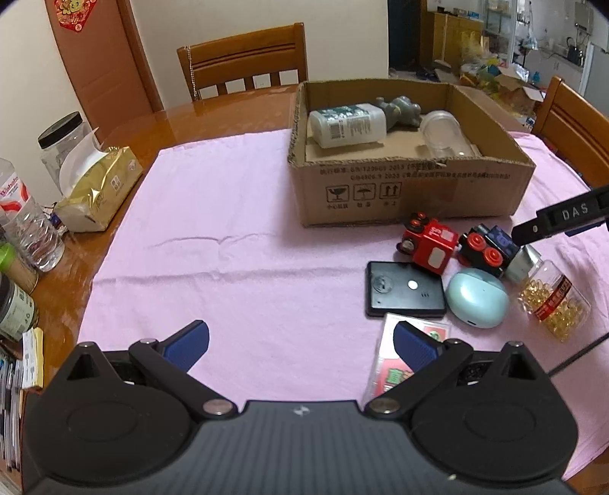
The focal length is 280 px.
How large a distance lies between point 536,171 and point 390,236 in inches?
11.59

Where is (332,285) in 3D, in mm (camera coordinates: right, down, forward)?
(27, 25, 241)

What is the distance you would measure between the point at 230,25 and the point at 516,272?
2.136m

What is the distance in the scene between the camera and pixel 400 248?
23.6 centimetres

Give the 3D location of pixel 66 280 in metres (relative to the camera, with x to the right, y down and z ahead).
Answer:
(-0.314, 0.033, 0.282)

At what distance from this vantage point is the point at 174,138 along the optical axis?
1.530ft

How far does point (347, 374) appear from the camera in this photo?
193 millimetres

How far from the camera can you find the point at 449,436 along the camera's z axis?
0.148 feet

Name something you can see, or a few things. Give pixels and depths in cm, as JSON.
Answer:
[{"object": "open cardboard box", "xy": [411, 187], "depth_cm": 23.8}, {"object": "grey animal toy", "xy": [400, 110], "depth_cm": 34.8}, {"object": "teal case", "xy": [478, 297], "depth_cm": 19.3}, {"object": "red toy train", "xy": [428, 246], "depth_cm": 21.5}, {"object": "white bottle", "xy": [348, 124], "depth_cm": 30.5}, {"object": "gold tissue pack", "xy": [97, 194], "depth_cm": 30.5}]

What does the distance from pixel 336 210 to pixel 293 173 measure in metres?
0.058

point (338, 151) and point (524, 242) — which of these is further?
point (338, 151)

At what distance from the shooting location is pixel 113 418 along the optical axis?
4.8 centimetres

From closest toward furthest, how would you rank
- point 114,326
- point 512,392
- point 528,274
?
point 512,392, point 528,274, point 114,326

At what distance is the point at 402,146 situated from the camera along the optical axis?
330mm

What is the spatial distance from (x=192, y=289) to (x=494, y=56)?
418.9 centimetres

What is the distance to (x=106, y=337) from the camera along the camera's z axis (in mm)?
227

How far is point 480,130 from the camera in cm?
30.4

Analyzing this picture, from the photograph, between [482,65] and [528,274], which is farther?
[482,65]
